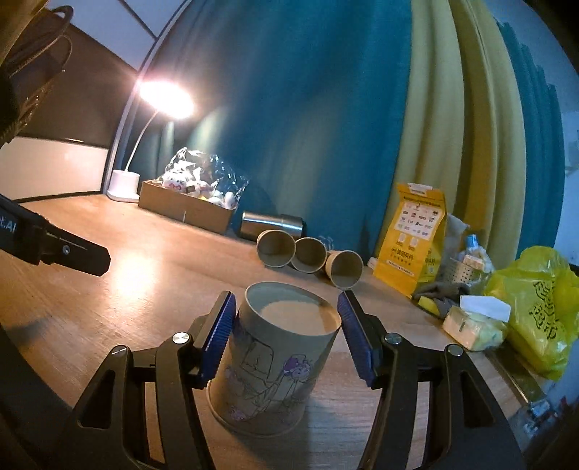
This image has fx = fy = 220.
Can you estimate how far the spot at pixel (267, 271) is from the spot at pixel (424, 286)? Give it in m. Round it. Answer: ~0.34 m
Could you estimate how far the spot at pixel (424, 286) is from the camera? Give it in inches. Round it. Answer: ~17 in
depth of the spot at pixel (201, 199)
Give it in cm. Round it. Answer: ~50 cm
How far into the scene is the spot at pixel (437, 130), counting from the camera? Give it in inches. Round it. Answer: ~22 in
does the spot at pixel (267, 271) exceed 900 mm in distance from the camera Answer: Nope
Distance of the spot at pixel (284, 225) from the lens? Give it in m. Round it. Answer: ~0.56 m
